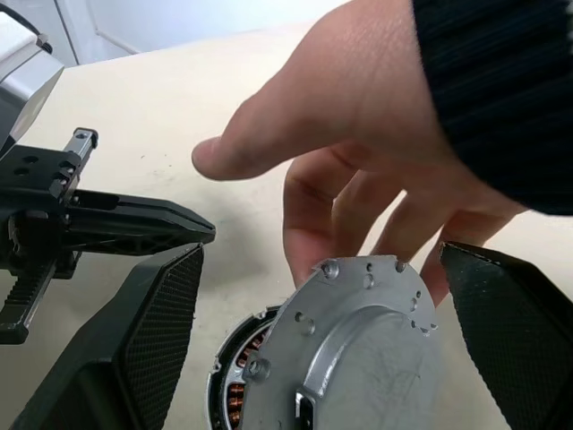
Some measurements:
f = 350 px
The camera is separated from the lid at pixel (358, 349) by 9.2 cm.
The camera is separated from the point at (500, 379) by 7.5 cm.
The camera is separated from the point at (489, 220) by 12.8 cm.
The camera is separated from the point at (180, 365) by 8.2 cm.
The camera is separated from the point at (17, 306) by 13.5 cm.
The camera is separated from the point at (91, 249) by 17.3 cm.
